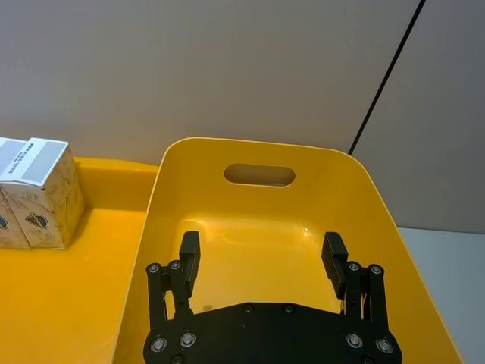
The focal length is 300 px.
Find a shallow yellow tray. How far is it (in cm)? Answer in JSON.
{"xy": [63, 297], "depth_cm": 28.4}
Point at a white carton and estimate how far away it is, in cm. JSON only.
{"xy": [39, 182], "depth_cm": 24.9}
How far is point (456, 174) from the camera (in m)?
0.347
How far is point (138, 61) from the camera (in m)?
0.256
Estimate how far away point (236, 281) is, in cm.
32.4
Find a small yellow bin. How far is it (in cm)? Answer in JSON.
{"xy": [261, 233], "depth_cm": 37.4}
